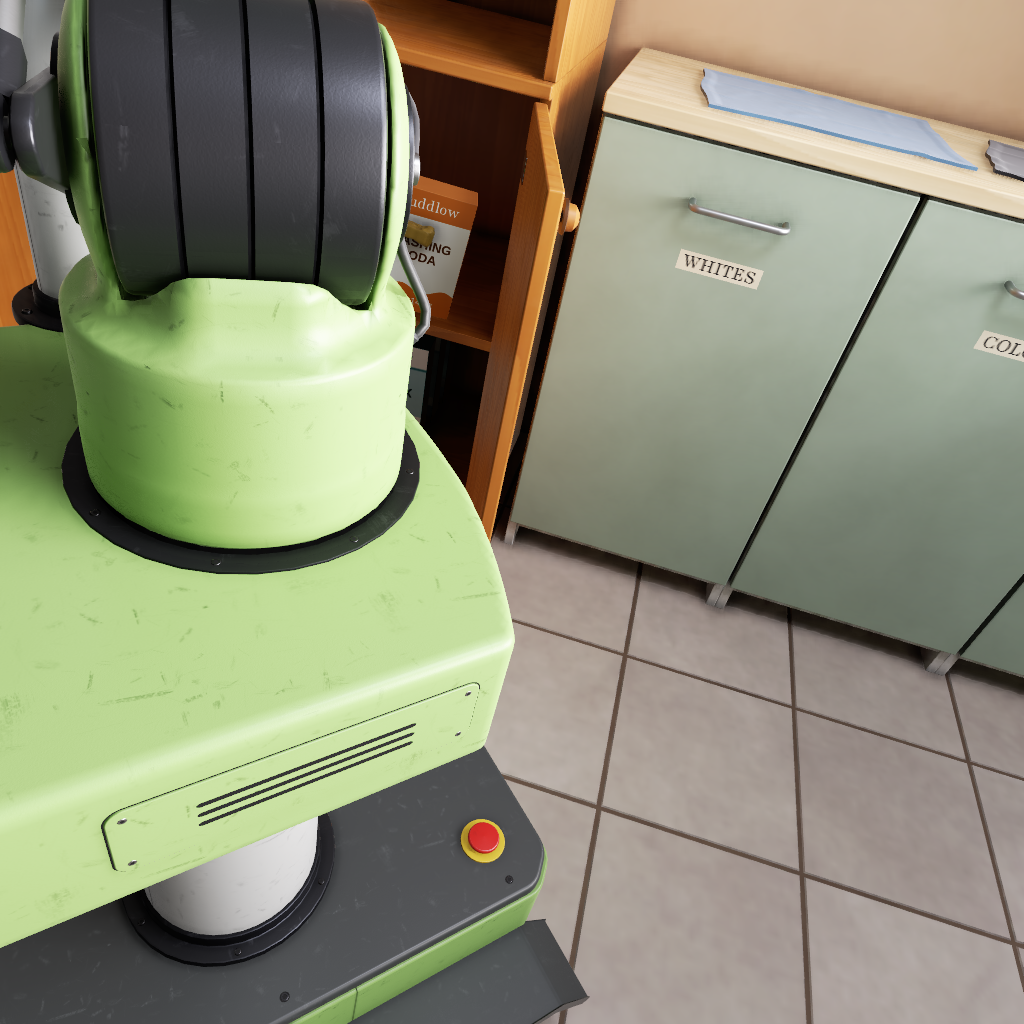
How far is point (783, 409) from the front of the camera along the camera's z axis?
1.214m

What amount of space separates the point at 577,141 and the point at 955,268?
2.118ft

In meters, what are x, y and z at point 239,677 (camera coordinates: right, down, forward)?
(-0.124, 0.075, 0.355)

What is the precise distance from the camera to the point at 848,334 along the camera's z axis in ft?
3.679

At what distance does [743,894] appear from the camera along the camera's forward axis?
1.085m

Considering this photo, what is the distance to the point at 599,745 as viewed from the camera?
1.228 m

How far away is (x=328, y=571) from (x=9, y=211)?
0.943 meters

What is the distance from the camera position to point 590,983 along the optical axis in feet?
3.159

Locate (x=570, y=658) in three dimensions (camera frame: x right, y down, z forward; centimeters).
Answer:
(10.2, 25.5, 135.3)

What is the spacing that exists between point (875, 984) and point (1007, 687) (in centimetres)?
72.2

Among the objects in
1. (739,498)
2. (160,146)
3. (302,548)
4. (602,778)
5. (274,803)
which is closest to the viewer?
(160,146)

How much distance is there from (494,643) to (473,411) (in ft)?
4.549

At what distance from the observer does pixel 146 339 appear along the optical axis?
35.1 centimetres

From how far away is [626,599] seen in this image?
4.885 ft

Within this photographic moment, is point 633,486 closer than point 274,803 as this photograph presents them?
No

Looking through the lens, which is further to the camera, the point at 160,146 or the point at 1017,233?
the point at 1017,233

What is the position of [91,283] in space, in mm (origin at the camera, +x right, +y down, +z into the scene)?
(-204, -111, 378)

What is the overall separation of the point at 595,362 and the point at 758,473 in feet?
1.084

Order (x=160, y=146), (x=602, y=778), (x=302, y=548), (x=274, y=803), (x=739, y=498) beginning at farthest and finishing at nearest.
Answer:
(x=739, y=498), (x=602, y=778), (x=302, y=548), (x=274, y=803), (x=160, y=146)

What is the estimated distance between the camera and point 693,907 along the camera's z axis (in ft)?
3.472

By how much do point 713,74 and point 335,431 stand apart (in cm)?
112.6

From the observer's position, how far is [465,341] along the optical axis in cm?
123.6

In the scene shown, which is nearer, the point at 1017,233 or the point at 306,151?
the point at 306,151
